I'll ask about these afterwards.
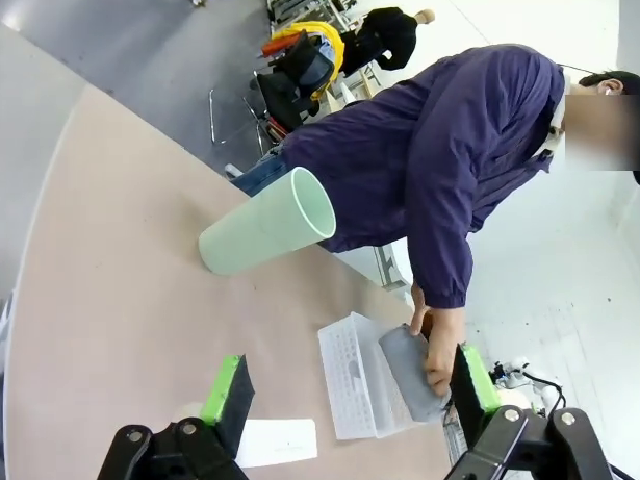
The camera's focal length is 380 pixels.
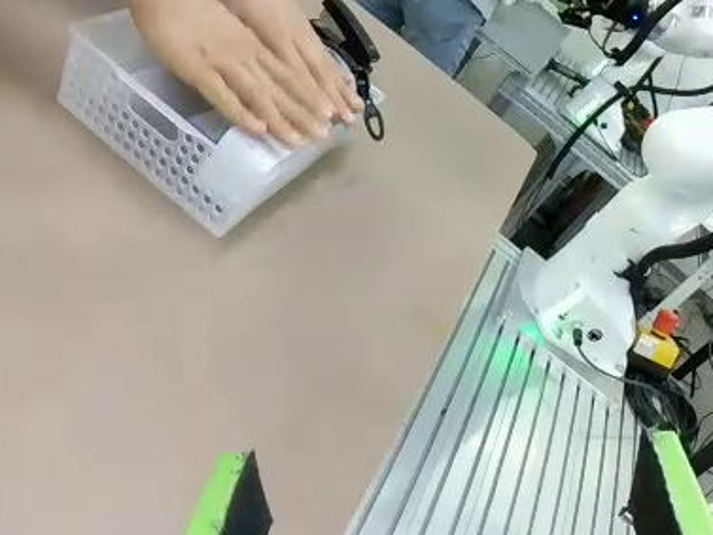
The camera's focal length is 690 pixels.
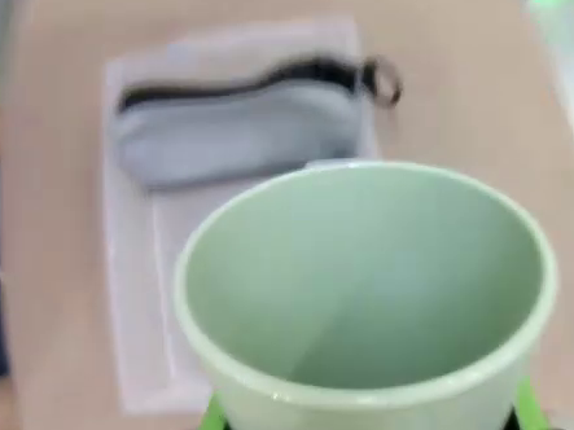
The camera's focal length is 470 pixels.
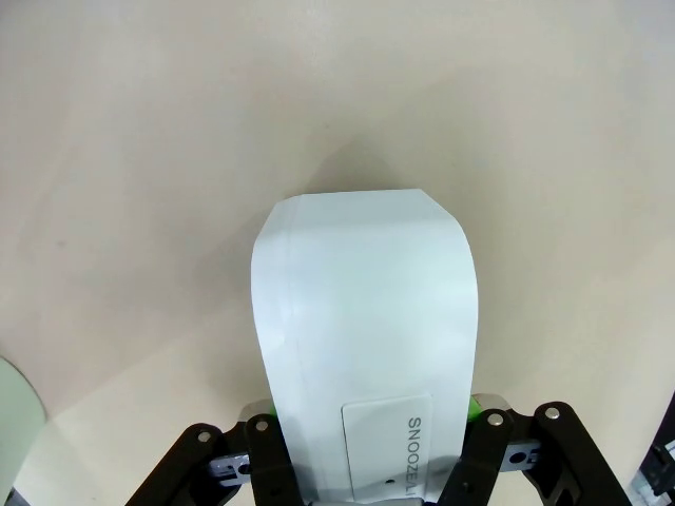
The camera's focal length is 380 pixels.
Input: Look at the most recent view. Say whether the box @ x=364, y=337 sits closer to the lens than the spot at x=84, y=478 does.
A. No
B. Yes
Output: B.
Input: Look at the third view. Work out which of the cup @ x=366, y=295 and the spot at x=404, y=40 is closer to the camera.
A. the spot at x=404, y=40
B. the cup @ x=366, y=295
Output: B.
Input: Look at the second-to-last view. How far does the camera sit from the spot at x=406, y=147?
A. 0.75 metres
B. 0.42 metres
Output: B.
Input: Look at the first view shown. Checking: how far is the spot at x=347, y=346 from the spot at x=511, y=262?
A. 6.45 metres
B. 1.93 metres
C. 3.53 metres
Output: C.
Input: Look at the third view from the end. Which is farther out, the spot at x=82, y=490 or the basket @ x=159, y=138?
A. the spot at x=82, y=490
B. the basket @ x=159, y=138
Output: B.
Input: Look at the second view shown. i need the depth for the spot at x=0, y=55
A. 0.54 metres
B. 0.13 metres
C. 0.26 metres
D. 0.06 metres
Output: A.
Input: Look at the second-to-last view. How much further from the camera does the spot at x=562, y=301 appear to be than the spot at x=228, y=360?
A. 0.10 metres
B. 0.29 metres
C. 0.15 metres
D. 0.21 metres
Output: B.
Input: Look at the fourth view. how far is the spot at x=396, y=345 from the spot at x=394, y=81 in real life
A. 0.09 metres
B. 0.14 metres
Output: A.
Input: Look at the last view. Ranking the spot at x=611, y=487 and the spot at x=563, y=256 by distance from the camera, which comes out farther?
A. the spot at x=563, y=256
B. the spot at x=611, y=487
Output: A.
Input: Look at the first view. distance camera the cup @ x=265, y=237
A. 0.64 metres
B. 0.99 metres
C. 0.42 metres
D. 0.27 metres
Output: C.
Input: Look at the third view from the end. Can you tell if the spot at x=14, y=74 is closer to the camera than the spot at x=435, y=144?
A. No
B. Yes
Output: B.
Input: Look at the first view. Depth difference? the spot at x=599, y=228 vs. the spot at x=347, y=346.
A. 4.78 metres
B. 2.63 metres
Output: B.
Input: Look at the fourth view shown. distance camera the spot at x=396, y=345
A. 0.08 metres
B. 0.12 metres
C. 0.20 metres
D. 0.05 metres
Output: A.
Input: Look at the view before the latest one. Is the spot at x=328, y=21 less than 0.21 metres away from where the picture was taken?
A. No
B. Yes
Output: A.
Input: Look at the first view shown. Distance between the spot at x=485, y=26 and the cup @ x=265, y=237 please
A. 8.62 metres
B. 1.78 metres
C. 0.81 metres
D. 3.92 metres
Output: D.
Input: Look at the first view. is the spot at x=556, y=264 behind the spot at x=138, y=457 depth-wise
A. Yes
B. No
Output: A.
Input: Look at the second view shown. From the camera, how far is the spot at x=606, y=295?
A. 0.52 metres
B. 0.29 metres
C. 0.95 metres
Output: C.
